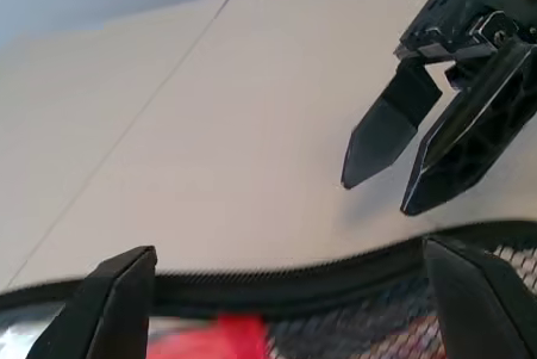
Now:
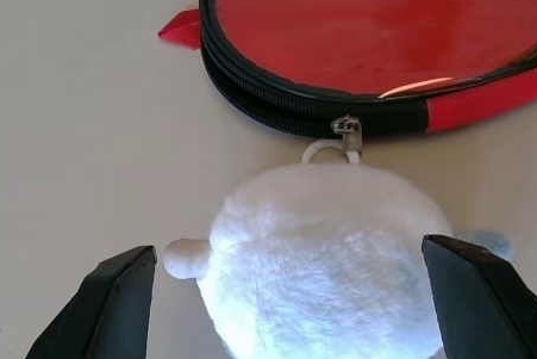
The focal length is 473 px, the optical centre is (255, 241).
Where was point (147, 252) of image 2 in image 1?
on the gripper
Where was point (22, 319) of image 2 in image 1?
out of view
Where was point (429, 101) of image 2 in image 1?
out of view
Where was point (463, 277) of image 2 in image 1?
on the gripper
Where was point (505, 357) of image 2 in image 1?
on the gripper
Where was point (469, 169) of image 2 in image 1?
out of view
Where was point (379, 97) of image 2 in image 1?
out of view
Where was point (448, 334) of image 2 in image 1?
on the gripper
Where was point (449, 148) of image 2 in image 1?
out of view
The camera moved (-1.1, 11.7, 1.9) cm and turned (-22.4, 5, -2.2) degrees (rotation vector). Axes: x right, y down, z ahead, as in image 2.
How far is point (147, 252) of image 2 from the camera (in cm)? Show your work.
Same point in image 1: it moves with the camera, so can't triangulate
Depth ≈ 11.7 cm
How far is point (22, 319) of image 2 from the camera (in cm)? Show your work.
Same point in image 1: out of view, so can't triangulate
Depth ≈ 21.4 cm
